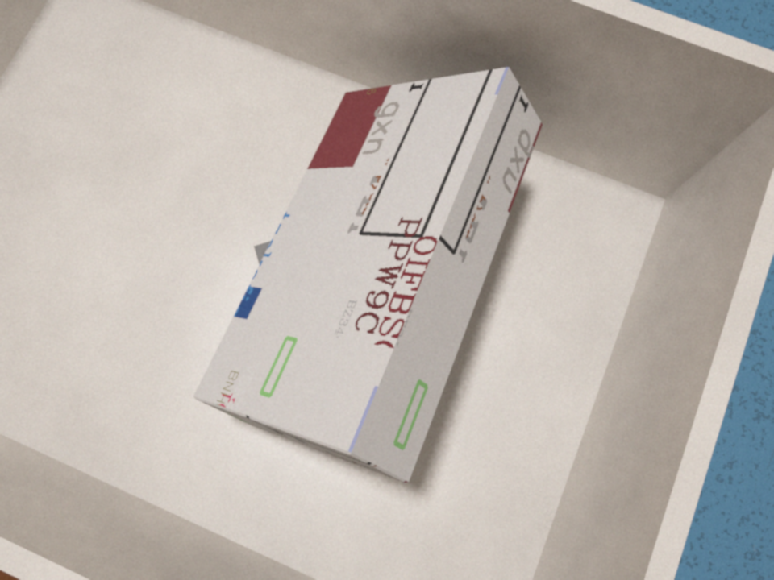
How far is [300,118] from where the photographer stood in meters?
0.356

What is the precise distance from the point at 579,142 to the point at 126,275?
0.242 meters

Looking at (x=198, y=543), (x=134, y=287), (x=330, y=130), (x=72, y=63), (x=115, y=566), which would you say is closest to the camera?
(x=115, y=566)

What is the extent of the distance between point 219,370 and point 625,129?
211mm

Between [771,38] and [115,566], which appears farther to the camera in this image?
[771,38]

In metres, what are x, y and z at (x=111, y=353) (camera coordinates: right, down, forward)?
(-0.139, 0.032, 0.328)

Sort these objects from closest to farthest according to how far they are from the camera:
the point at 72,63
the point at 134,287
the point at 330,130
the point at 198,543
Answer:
the point at 198,543
the point at 330,130
the point at 134,287
the point at 72,63

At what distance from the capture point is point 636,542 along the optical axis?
209 mm

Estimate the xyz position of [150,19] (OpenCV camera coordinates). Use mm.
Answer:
(-135, -155, 370)

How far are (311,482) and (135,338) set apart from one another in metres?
0.116

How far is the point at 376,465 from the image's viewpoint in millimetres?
219

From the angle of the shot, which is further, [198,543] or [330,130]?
[330,130]

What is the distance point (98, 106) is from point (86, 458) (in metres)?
0.189

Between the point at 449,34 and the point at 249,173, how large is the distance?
0.130 metres

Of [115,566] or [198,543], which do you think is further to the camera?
[198,543]

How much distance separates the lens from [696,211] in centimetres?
28.5

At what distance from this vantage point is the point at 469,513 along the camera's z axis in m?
0.310

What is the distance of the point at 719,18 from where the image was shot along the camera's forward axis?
1.215 feet

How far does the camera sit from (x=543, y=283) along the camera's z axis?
33.4cm

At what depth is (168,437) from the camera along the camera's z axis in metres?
0.319

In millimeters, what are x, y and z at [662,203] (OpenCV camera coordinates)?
(146, -46, 343)

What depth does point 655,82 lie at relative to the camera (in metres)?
0.261

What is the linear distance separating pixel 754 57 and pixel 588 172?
0.120 m
